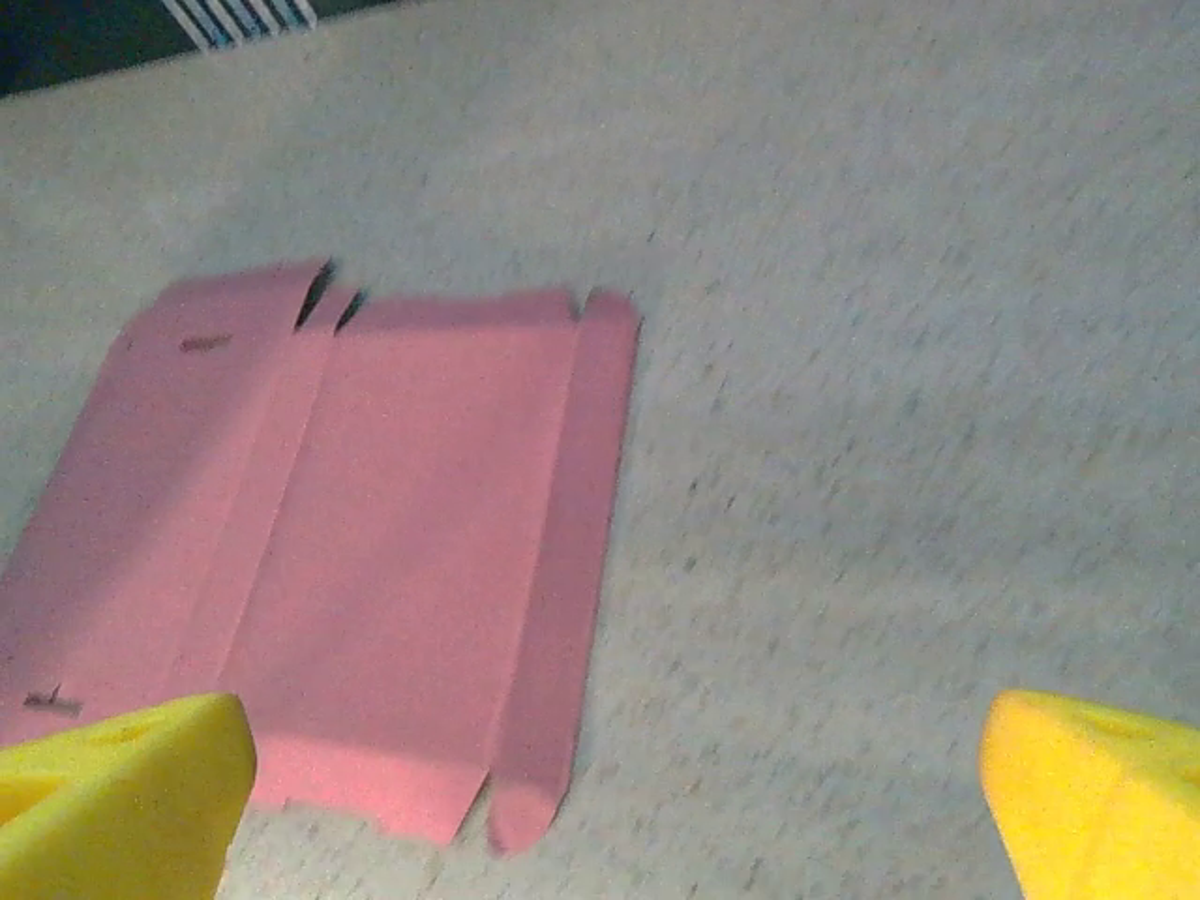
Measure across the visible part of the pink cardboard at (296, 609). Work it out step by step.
True span: about 25.5 cm
Edge pixels: (267, 803), (344, 291)
Span in the image = sqrt((344 - 267)^2 + (803 - 291)^2) = 518 px
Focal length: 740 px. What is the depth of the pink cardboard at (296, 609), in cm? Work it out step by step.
Distance = focal length * true span / span in the image = 740 * 25.5 / 518 = 36.4 cm
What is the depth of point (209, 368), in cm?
41.2
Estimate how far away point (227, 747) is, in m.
0.088
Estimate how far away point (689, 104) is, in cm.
38.5
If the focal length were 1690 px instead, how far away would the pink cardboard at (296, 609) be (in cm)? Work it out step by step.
Distance = focal length * true span / span in the image = 1690 * 25.5 / 518 = 83.2 cm
